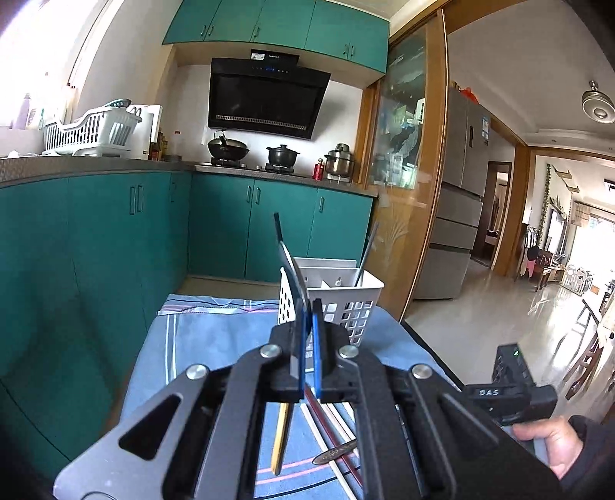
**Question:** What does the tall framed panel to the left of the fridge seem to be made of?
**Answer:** Wood and glass

**Question:** please estimate depth for the spot at pixel (399, 184)
Answer in metres.
**Answer:** 1.38 metres.

**Question:** Give me the range from the camera to the spot at pixel (398, 220). Answer in metres.
**Answer:** 1.36 metres.

**Question:** Range to the thin dark flat utensil at (289, 265), in metres?
**Answer:** 0.13 metres.

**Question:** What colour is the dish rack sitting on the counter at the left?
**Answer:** The dish rack on the counter is white.

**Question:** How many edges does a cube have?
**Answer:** A cube has twelve edges.

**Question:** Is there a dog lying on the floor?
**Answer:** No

**Question:** which one is more distant the spot at pixel (475, 395) or the spot at pixel (201, 97)
**Answer:** The spot at pixel (201, 97).

